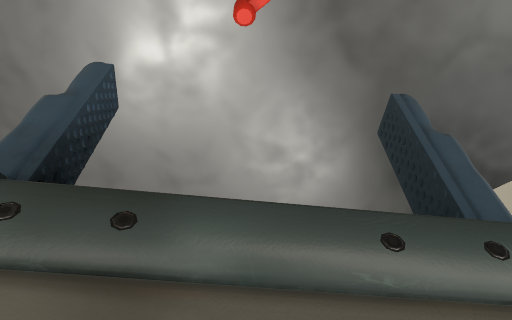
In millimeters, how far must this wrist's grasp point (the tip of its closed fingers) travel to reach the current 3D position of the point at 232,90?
317

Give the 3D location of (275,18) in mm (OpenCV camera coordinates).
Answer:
(21, -153, 420)

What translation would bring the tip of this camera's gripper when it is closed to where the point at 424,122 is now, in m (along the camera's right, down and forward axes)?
(0.062, 0.011, -0.021)

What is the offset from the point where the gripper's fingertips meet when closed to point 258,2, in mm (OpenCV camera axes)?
(3, -96, 137)

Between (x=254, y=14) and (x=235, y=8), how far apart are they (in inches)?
0.60

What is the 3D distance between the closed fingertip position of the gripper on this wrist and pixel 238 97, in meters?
0.321

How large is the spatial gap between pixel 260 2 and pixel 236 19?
2.2cm

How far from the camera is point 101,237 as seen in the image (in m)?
0.067

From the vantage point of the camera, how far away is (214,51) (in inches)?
17.43

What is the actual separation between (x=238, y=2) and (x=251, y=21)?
0.059ft

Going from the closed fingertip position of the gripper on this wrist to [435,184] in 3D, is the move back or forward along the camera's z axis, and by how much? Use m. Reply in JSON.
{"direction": "back", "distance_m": 0.043}

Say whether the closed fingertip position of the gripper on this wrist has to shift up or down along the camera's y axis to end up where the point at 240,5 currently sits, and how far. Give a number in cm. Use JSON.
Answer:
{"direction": "up", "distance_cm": 9.2}

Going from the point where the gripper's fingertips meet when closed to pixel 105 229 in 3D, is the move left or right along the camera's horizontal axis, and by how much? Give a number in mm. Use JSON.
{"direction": "left", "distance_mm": 25}

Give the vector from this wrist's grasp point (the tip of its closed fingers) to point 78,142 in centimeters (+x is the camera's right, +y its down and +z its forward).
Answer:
(-5.5, 1.9, -3.9)

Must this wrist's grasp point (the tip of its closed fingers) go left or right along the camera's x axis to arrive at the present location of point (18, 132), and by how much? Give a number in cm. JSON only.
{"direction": "left", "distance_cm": 6.5}

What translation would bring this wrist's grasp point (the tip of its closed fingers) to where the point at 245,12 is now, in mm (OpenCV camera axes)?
(-7, -87, 134)

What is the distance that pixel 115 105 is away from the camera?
0.515 ft

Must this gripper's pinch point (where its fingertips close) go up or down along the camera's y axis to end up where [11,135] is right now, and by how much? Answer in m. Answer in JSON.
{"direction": "down", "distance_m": 0.018}

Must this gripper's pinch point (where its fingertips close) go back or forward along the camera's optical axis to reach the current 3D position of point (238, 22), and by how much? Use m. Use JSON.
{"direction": "forward", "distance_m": 0.139}

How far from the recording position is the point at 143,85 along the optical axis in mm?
468
